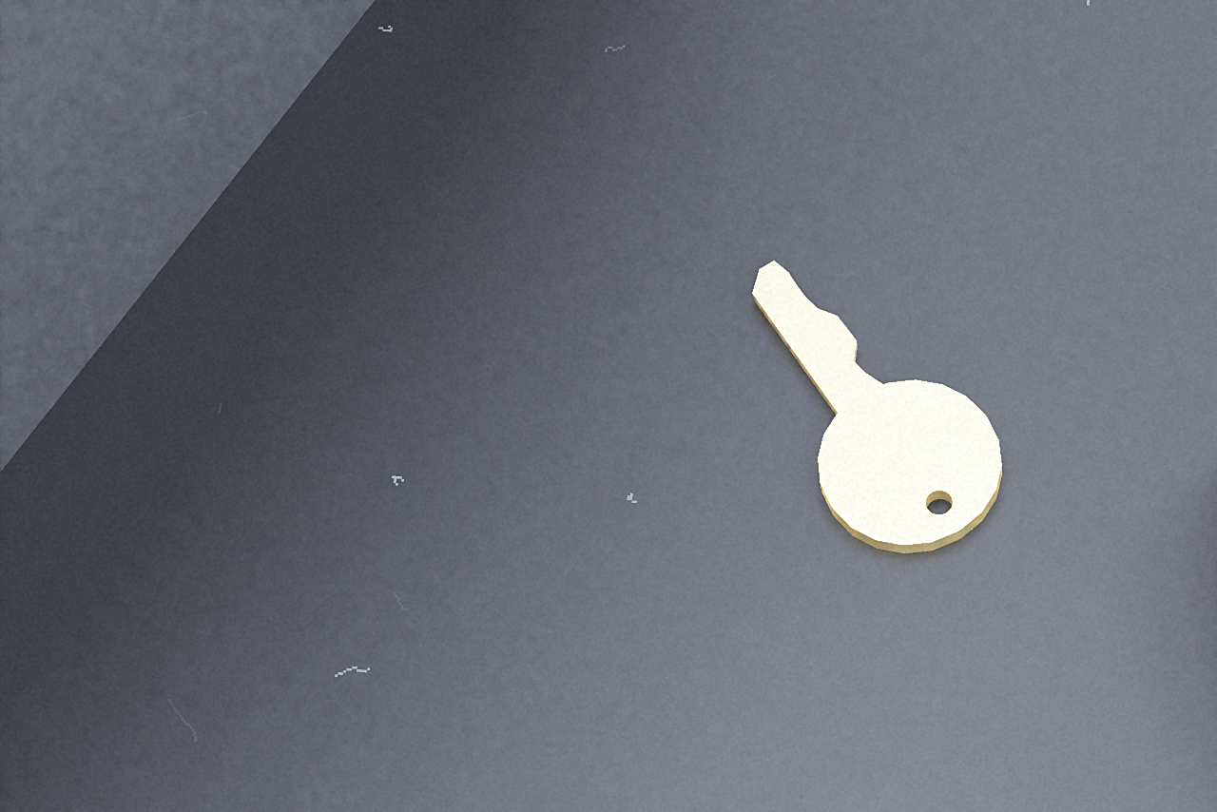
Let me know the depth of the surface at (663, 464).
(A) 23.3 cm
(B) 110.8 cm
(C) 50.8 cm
(C)
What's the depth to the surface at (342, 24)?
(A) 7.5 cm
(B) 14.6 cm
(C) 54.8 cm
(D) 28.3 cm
(C)
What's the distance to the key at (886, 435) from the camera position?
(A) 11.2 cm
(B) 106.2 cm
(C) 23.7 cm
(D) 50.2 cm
(D)
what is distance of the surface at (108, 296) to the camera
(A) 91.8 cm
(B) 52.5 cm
(B)
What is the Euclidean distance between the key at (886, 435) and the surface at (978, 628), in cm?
3.3 cm
